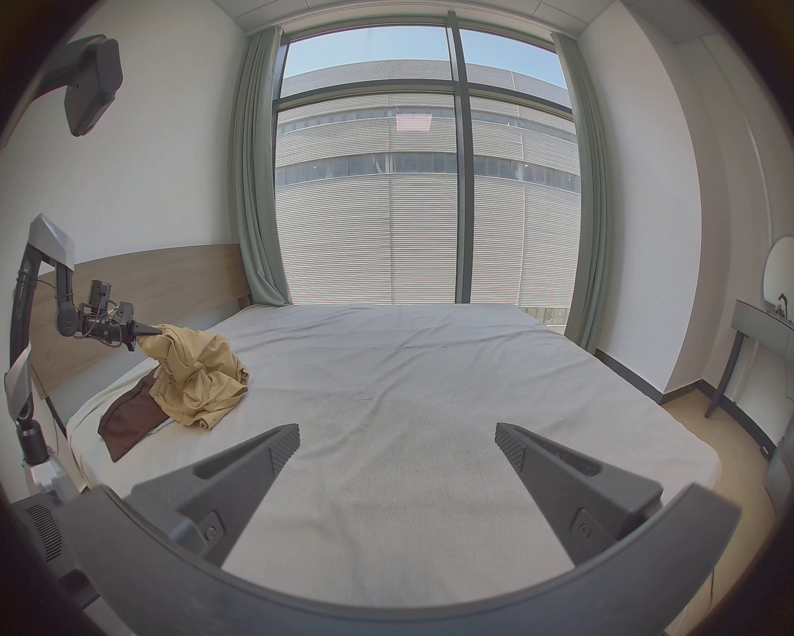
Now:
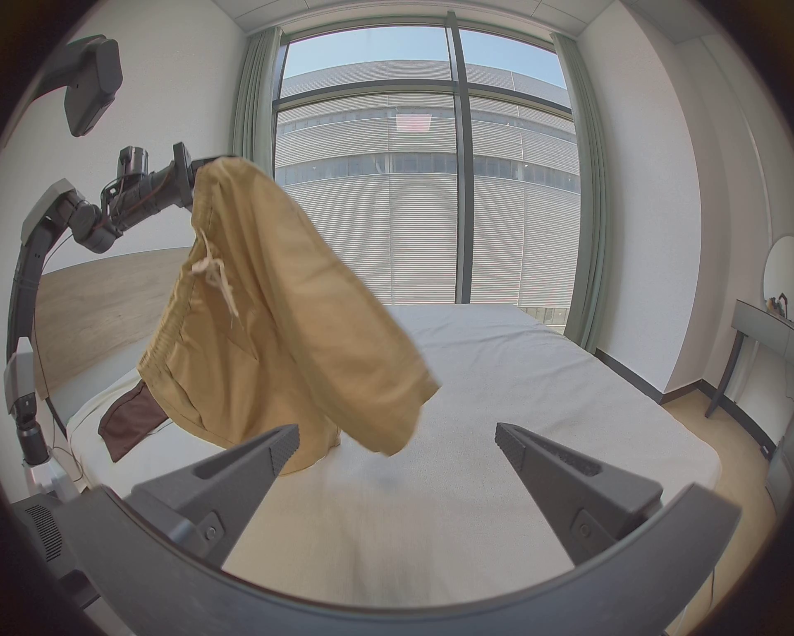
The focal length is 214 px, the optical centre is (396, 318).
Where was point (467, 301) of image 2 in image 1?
[467, 301]
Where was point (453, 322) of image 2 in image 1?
[452, 322]
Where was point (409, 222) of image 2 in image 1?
[409, 222]
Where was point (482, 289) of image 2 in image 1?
[482, 289]
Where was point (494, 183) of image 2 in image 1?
[495, 183]
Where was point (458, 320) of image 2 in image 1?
[458, 320]
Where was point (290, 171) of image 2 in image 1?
[290, 171]
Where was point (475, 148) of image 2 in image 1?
[475, 148]
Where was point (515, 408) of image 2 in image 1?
[515, 407]
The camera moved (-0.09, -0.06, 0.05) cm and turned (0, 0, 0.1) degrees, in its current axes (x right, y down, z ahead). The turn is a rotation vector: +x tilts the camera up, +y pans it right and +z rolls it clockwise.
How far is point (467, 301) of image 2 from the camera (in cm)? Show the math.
In image 1: (467, 301)
Lens distortion: small
With the camera's turn undone = (467, 301) rotated by (0, 0, -0.1) degrees = (467, 301)
Shift in x = 467 − 467 = 0 px, too small to triangulate
Estimated depth ≈ 146.9 cm
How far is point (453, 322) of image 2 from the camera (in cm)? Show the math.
In image 1: (452, 322)
Lens distortion: small
With the camera's turn undone = (452, 322) rotated by (0, 0, -0.1) degrees = (452, 322)
Shift in x = 452 − 453 = -1 px, too small to triangulate
Estimated depth ≈ 106.9 cm
